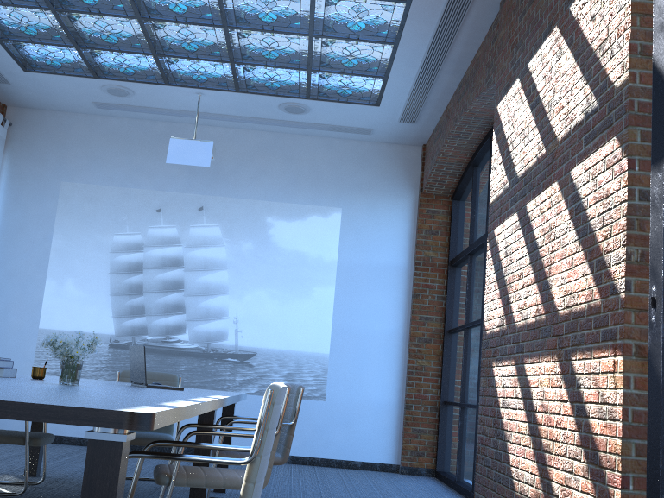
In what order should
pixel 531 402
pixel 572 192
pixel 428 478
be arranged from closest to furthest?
pixel 572 192 → pixel 531 402 → pixel 428 478

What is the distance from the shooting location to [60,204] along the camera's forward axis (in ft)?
30.5

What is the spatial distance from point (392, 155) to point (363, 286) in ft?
5.56

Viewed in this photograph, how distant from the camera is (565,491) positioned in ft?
12.0

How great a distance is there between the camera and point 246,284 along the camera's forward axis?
9252mm

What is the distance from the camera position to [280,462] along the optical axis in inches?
213

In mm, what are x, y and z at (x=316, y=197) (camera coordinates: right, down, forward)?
(-193, -642, 9484)

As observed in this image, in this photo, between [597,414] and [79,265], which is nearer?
[597,414]

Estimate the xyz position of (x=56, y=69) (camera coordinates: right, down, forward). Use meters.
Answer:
(-2.96, -1.93, 8.20)

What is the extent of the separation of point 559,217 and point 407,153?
5.63m

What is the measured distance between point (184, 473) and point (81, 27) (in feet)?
15.5

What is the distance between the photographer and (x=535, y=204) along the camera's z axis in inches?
180

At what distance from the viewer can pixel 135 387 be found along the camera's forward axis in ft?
16.7

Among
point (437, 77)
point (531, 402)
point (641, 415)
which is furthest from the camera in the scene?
point (437, 77)

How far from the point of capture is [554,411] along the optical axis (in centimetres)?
389

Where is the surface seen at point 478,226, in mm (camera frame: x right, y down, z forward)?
(1572, -240, 8206)

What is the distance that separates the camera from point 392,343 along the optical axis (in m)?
9.22

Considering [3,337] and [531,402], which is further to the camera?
[3,337]

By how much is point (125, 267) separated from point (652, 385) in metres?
7.88

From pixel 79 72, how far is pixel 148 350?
10.7 ft

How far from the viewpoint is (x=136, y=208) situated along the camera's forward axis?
30.7 feet

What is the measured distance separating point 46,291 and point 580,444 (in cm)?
724

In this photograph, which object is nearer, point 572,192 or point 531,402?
point 572,192
